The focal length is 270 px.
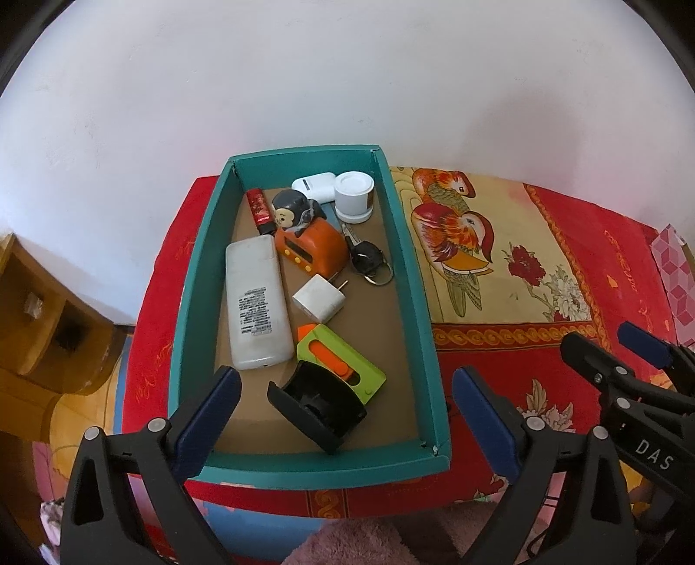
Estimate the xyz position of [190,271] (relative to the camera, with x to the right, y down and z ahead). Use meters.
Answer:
(-0.132, -0.016, 0.197)

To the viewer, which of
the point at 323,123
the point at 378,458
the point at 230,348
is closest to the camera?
the point at 378,458

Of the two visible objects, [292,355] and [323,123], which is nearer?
[292,355]

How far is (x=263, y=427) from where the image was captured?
18.8 centimetres

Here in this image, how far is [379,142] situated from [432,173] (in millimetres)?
89

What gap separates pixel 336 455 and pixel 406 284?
0.141 metres

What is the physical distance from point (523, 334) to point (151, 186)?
579mm

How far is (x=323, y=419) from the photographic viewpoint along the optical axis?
6.90 inches

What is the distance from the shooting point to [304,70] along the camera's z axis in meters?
0.224

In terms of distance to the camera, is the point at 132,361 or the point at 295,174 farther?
the point at 295,174

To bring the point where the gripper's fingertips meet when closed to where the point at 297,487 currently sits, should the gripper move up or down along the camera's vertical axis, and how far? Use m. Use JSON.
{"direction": "down", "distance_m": 0.082}

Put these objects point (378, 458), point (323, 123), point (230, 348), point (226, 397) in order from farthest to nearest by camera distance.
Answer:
point (323, 123) > point (230, 348) > point (378, 458) > point (226, 397)

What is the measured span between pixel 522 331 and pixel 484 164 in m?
0.254

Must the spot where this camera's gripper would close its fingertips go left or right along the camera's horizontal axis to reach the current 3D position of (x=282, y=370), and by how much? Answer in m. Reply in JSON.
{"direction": "left", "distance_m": 0.053}

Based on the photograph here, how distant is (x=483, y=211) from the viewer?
0.308m

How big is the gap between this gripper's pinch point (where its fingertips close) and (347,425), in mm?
73

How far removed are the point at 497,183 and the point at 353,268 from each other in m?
0.276

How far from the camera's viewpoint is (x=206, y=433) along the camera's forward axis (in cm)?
7.2

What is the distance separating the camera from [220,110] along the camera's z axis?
25.6 cm

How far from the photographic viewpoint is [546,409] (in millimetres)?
188

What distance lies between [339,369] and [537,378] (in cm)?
19.6

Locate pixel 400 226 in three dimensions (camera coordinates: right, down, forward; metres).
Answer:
(0.045, -0.055, 0.221)

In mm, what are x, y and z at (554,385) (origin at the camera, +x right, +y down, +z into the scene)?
(212, 97, 199)

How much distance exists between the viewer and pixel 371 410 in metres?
0.198

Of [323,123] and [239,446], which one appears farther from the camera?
[323,123]

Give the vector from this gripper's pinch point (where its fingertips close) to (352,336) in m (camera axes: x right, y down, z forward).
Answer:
(0.004, 0.004, 0.097)

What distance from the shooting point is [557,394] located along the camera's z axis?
7.63 inches
